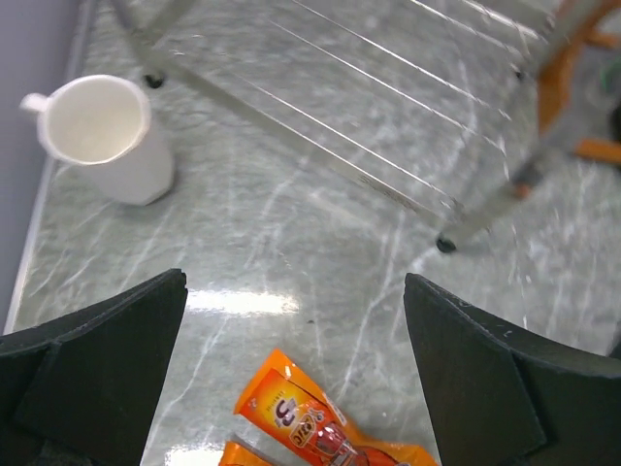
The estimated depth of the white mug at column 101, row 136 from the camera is 13.3 inches.
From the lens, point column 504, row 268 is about 15.9 inches away.
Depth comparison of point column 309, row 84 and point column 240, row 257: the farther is point column 309, row 84.
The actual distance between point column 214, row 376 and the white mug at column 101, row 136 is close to 9.5 inches.
